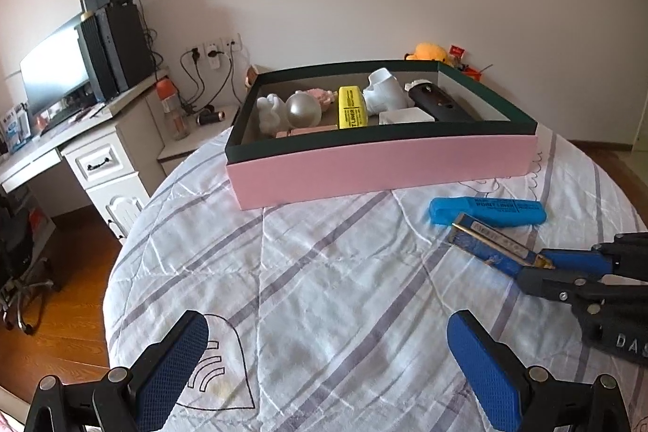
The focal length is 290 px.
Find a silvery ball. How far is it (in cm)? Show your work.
Location: (303, 110)
Edge pixels: (285, 110), (321, 108)
Span in the image = √((321 − 285)² + (110 − 108)²) = 36 px
Physical span ≈ 3.9 cm
Depth = focal length × physical span / span in the image = 290 × 3.9 / 36 = 31.4 cm
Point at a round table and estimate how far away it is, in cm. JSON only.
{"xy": [332, 390], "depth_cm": 12.8}
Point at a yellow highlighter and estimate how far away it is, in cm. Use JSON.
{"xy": [352, 108], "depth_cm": 25.4}
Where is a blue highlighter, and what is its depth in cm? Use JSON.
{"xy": [487, 209], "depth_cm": 19.3}
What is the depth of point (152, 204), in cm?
26.2
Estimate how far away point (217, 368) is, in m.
0.14
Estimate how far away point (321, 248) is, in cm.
19.8
